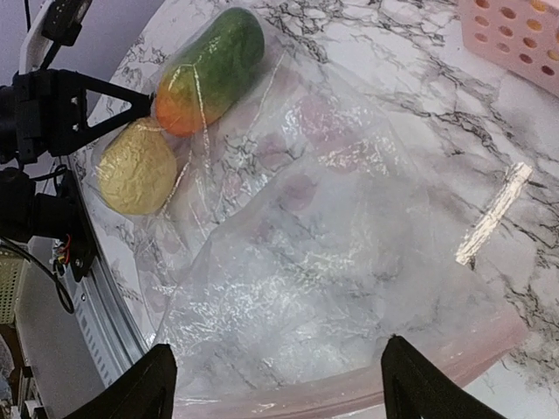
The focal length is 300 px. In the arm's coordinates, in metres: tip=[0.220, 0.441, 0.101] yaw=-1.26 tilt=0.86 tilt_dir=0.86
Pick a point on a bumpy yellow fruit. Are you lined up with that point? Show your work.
Bumpy yellow fruit: at (136, 170)
Spot straight below the gripper: (353, 322)
Error right in the image ≈ -0.153 m
Error up in the image ≈ 0.110 m
Image right, in the arm's axes = (cos(yaw), sin(yaw)) = (cos(-1.26), sin(-1.26)) = (0.306, -0.952)
Image up, in the arm's axes = (-sin(yaw), cos(yaw)) = (0.952, 0.306)
Move = error right × image right + error up × image up = -0.153 × (0.306, -0.952) + 0.110 × (0.952, 0.306) = (0.058, 0.179) m
Target = tip + move = (0.220, 0.441) + (0.058, 0.179) = (0.278, 0.620) m
Distance to move = √(0.058² + 0.179²) = 0.188 m
Lined up (within 0.02 m)? 0.188 ≥ 0.02, so no
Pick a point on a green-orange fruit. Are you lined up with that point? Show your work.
Green-orange fruit: at (208, 78)
Spot straight below the gripper: (353, 322)
Error right in the image ≈ -0.086 m
Error up in the image ≈ 0.175 m
Image right, in the arm's axes = (cos(yaw), sin(yaw)) = (cos(-1.26), sin(-1.26)) = (0.306, -0.952)
Image up, in the arm's axes = (-sin(yaw), cos(yaw)) = (0.952, 0.306)
Move = error right × image right + error up × image up = -0.086 × (0.306, -0.952) + 0.175 × (0.952, 0.306) = (0.140, 0.135) m
Target = tip + move = (0.220, 0.441) + (0.140, 0.135) = (0.360, 0.576) m
Distance to move = √(0.140² + 0.135²) = 0.194 m
Lined up (within 0.02 m)? 0.194 ≥ 0.02, so no
